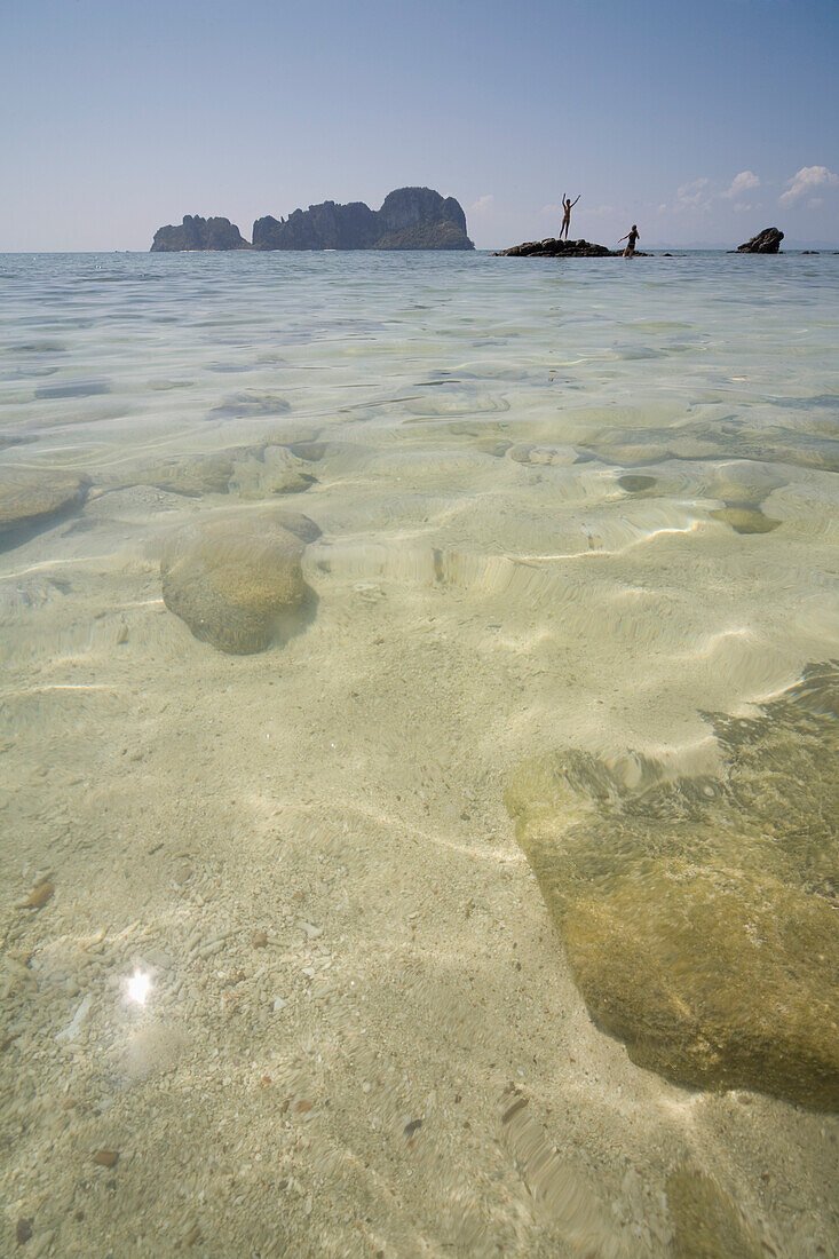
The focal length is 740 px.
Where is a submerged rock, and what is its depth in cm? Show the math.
Location: (228, 473)
Endpoints: (123, 477), (311, 475)
Size in pixels = √((311 − 123)² + (477 − 475)²) = 188 px
Real size ≈ 97.2 cm
Depth = focal length × real size / size in pixels = 740 × 97.2 / 188 = 382.6 cm
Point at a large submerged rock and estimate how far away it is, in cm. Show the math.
Location: (237, 577)
Endpoints: (175, 615), (315, 524)
Size in pixels = √((315 − 175)² + (615 − 524)²) = 167 px
Real size ≈ 59.6 cm
Depth = focal length × real size / size in pixels = 740 × 59.6 / 167 = 264.1 cm
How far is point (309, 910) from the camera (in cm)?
177.2
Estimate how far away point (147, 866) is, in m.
1.858
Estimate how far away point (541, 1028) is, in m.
1.607
